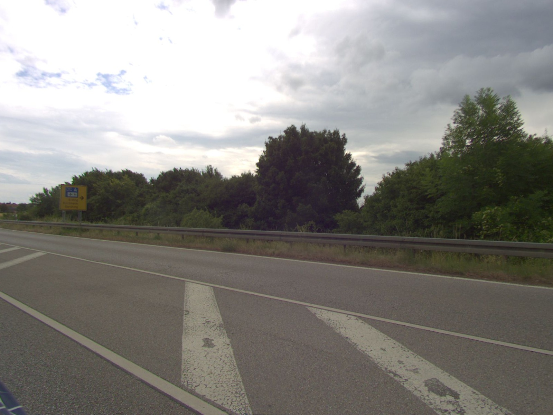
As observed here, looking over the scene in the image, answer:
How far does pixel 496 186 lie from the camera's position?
12071mm

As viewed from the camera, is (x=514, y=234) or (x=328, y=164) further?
(x=328, y=164)

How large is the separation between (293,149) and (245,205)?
5.32m

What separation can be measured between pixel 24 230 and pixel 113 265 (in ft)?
79.0

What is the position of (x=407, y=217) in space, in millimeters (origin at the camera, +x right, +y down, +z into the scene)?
(4842, 367, 13061)

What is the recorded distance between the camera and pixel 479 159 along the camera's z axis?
1061 centimetres

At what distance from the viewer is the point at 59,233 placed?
72.2 feet

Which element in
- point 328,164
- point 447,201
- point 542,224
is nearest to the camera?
point 542,224

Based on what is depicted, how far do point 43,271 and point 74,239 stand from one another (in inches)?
482

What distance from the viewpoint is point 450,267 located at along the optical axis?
8035 mm

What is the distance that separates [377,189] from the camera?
47.6ft

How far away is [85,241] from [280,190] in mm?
12079

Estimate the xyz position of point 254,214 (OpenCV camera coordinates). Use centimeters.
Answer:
(-169, 54, 2568)

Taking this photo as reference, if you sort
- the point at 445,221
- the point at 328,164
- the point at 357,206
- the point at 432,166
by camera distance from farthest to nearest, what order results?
1. the point at 357,206
2. the point at 328,164
3. the point at 432,166
4. the point at 445,221

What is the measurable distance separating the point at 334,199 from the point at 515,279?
61.6ft

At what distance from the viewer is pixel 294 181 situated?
75.0 ft

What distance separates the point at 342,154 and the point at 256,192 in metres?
6.92

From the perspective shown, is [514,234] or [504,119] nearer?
[514,234]

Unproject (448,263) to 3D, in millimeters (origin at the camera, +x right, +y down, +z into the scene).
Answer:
(3956, 1252, 8175)

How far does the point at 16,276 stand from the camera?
7886 mm

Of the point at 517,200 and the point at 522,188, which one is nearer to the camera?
the point at 522,188

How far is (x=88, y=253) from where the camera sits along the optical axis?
40.5 ft

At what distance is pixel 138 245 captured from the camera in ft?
49.3
